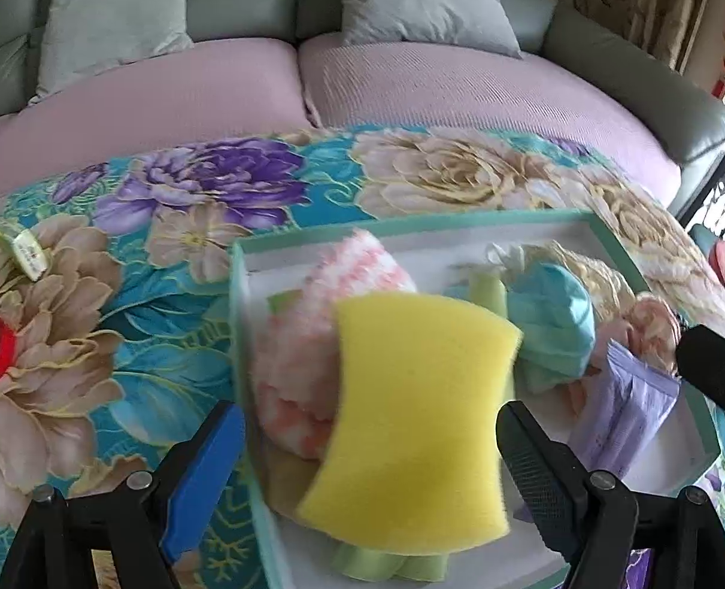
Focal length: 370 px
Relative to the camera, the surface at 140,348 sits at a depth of 19.9cm.
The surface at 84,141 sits 35.7cm from the camera.
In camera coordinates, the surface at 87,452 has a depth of 15.6cm.
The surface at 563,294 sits 17.0cm from the camera.
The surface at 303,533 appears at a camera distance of 15.0cm.
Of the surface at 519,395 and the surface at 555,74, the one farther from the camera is the surface at 555,74.
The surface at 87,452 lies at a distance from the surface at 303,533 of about 13.5cm.
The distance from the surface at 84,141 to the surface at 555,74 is 89.1cm.
